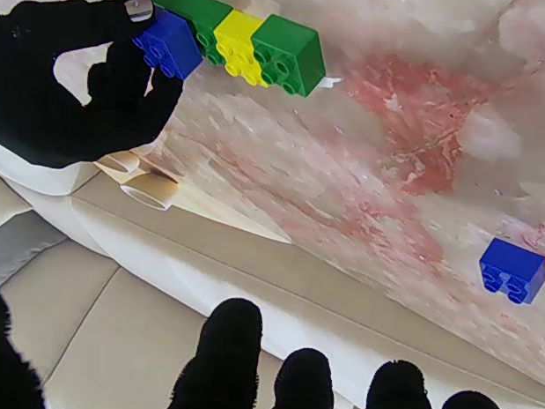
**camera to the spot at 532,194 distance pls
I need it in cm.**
24.3

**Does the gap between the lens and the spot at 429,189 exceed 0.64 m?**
No.

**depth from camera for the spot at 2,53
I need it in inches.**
10.0

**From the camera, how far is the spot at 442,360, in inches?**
19.3

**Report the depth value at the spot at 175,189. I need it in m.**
0.741

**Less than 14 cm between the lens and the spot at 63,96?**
No.

